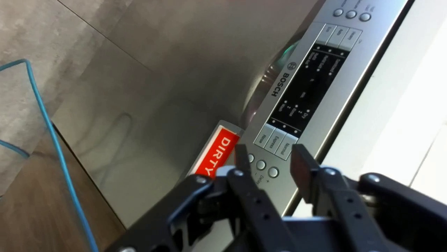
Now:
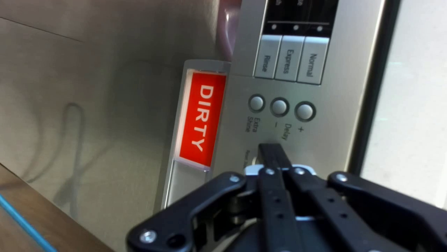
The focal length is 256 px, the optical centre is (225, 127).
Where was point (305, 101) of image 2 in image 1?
[275, 166]
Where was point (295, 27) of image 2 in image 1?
[284, 126]
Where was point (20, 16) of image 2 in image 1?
[120, 45]
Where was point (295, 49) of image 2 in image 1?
[279, 137]
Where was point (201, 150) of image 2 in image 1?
[207, 175]
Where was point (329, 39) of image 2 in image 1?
[298, 139]
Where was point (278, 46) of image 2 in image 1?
[272, 132]
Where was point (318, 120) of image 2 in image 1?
[278, 179]
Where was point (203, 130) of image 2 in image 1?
[214, 163]
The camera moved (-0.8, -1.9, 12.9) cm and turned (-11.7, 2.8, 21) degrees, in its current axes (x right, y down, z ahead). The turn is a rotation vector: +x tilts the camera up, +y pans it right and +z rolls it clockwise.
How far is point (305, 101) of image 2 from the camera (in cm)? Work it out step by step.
In image 1: (275, 166)
Lens distortion: small
Without the rotation = (275, 166) rotated by (11.7, -2.8, -21) degrees = (263, 96)
Disparity in x = 263 - 305 = -42 px
Pixels from centre = 263 - 225 = 38 px
Depth = (focal length · move right - pixels from centre · move ahead) / disparity = (256 · (-0.8) - 38 · 12.9) / (-42) = (-204.8 - 490.2) / (-42) = -695 / (-42) = 16.5 cm
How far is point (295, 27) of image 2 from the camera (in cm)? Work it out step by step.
In image 1: (284, 126)
Lens distortion: small
Without the rotation = (284, 126) rotated by (11.7, -2.8, -21) degrees = (259, 55)
Disparity in x = 259 - 295 = -36 px
Pixels from centre = 259 - 225 = 34 px
Depth = (focal length · move right - pixels from centre · move ahead) / disparity = (256 · (-0.8) - 34 · 12.9) / (-36) = (-204.8 - 438.6) / (-36) = -643.4 / (-36) = 17.9 cm
